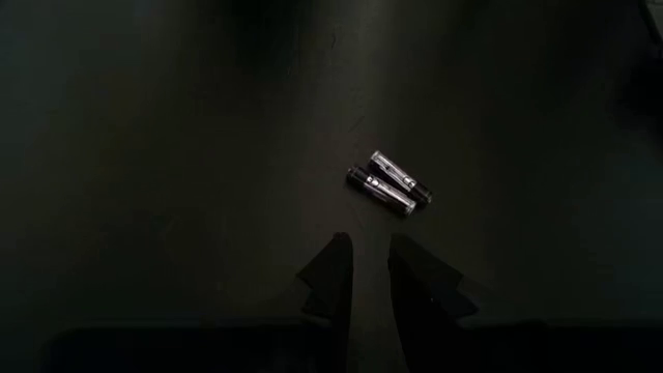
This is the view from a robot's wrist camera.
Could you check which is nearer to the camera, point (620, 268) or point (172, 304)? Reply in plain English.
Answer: The nearer one is point (172, 304).
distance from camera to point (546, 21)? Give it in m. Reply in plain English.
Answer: That's 0.280 m.
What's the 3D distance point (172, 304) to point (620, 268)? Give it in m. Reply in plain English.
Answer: Close to 0.253 m.
